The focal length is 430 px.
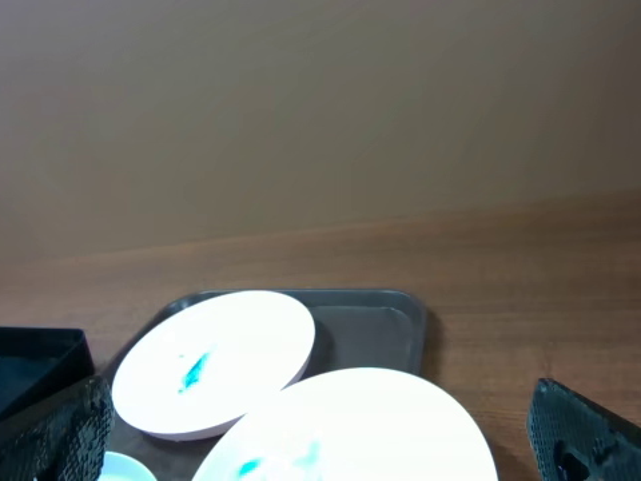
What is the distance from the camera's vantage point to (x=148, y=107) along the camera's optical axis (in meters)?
0.611

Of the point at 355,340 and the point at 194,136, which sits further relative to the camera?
the point at 194,136

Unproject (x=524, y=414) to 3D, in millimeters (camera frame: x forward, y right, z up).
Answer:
(289, 137, -117)

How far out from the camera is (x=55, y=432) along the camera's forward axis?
7.5cm

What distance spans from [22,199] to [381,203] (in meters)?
0.605

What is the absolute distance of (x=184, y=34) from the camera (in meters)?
0.556

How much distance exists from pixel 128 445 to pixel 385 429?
20.2 centimetres

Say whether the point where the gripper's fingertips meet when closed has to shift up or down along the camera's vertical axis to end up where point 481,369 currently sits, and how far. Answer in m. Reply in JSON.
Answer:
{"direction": "down", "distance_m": 0.065}

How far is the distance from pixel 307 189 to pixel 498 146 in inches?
10.28

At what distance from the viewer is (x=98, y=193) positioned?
0.696 meters

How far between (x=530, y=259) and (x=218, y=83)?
44.3 cm

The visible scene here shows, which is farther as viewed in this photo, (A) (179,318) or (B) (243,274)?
(B) (243,274)

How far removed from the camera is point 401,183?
597 mm

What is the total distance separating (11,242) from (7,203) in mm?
81

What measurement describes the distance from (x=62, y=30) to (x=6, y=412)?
0.492 m

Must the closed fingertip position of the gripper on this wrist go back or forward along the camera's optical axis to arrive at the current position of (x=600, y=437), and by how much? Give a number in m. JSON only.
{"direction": "back", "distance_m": 0.023}

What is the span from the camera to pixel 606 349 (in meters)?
0.325

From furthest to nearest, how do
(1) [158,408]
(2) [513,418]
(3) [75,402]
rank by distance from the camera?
(1) [158,408] > (2) [513,418] > (3) [75,402]

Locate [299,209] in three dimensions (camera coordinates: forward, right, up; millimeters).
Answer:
(643, -30, 47)

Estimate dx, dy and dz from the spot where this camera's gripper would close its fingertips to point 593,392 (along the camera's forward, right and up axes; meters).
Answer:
(0.199, 0.187, -0.069)

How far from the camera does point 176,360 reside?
16.44 inches

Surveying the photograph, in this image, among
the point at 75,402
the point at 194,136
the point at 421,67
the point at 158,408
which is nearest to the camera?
the point at 75,402

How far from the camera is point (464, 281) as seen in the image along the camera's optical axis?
0.444 m

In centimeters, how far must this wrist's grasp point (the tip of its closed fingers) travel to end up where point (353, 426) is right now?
22.2

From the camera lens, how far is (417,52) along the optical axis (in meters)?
0.517

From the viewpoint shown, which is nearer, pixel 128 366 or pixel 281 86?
pixel 128 366

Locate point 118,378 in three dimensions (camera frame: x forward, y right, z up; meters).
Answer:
(0.381, -0.178, -0.122)
